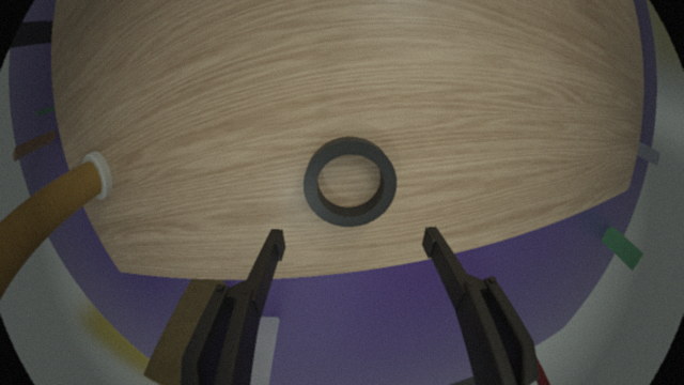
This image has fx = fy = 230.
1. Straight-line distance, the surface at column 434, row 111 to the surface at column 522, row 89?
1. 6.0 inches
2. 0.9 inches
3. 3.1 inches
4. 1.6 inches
1
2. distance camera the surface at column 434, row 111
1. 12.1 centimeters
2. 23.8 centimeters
2
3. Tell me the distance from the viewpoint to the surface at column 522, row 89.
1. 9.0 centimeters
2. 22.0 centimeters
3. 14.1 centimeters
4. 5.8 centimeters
2
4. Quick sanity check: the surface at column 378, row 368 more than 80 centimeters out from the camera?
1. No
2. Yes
2
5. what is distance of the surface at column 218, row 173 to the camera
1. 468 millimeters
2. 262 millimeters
2
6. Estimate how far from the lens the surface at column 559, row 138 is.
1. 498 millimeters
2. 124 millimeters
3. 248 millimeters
3
